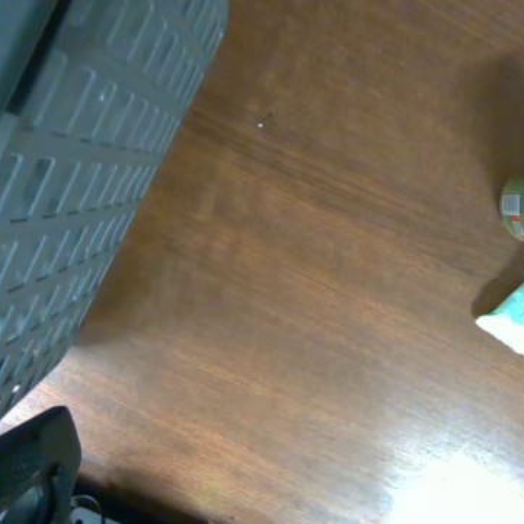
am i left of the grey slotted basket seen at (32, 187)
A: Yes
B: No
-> B
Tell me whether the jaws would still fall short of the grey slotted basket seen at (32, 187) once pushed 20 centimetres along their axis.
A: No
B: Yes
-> A
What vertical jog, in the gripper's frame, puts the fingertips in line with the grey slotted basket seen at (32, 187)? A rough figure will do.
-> 2 centimetres up
